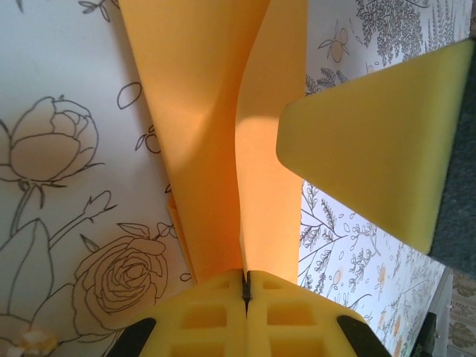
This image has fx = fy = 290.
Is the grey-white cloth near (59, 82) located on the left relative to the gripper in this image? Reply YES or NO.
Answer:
YES.
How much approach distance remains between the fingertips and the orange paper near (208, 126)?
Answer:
About 0.018 m, forward only.
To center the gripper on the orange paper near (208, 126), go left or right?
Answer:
My answer: left.
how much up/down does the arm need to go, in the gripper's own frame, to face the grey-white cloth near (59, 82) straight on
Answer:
0.064 m up in the tool frame.
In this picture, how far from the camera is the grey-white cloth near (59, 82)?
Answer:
0.061 m.
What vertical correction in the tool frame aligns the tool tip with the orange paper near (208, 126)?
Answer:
You need 0.047 m up.
